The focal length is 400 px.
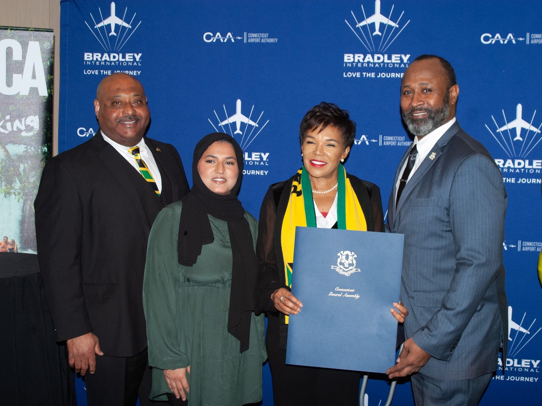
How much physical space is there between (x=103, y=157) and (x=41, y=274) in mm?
754

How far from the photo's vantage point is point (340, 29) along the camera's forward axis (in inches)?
125

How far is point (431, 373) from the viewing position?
2.00 m

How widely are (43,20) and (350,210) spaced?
3283 mm

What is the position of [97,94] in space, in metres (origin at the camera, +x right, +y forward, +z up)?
(-1.16, 2.69, 0.72)

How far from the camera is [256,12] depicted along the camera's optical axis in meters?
3.23

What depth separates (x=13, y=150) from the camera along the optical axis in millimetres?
3229

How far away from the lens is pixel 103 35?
11.1ft

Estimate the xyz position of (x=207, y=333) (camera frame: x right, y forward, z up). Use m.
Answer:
(-0.32, 2.05, -0.67)

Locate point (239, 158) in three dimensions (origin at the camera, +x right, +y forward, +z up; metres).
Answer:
(-0.18, 2.29, 0.25)

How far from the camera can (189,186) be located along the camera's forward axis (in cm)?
282

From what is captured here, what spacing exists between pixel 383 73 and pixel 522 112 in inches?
44.4

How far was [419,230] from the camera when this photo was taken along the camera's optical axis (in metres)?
1.99

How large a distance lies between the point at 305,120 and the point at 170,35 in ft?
5.63

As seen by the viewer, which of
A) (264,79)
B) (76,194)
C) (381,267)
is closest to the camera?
(381,267)

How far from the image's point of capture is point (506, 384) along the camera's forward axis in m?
3.21

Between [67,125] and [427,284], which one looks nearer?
[427,284]

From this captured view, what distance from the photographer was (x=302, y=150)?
2283mm

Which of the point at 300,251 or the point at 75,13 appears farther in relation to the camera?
the point at 75,13

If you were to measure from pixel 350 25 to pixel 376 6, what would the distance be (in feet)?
0.80

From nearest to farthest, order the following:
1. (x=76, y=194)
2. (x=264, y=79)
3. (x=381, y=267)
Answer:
(x=381, y=267) < (x=76, y=194) < (x=264, y=79)

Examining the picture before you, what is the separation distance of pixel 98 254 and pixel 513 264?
3068mm
